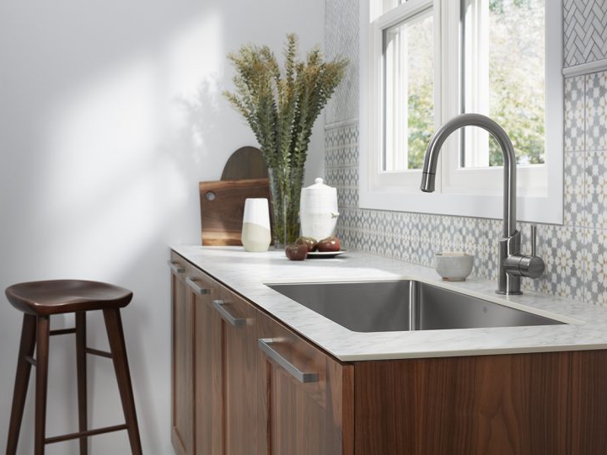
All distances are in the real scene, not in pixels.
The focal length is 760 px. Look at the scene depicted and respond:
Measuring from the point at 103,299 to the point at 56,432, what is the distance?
0.78 meters

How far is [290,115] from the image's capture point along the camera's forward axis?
2.83 metres

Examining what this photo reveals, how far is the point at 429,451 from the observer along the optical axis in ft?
3.58

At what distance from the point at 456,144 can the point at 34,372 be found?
1830mm

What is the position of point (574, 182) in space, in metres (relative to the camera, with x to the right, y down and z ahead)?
(0.56, -0.09, 1.57)

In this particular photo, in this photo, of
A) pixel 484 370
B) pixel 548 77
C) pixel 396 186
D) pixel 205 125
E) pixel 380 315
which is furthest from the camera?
pixel 205 125

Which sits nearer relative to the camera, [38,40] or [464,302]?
[464,302]

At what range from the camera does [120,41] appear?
2.96 metres

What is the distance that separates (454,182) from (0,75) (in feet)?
5.73

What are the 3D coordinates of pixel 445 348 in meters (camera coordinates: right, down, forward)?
(0.21, 0.17, 1.10)

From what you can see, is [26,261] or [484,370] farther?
[26,261]

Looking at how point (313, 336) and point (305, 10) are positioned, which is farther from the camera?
point (305, 10)

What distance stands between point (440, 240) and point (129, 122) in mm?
1433

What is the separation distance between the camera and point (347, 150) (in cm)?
291

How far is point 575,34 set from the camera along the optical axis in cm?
154

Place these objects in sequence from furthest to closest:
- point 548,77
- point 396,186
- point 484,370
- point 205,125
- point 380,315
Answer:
point 205,125
point 396,186
point 380,315
point 548,77
point 484,370

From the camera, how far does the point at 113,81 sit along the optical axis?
296cm

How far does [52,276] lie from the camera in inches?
115

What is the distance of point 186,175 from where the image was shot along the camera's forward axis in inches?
121

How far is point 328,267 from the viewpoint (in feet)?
7.24

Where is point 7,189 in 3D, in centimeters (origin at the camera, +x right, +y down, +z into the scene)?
(-112, -14, 286)

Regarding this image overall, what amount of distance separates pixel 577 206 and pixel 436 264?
1.30 ft

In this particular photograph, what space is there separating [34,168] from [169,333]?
0.84m
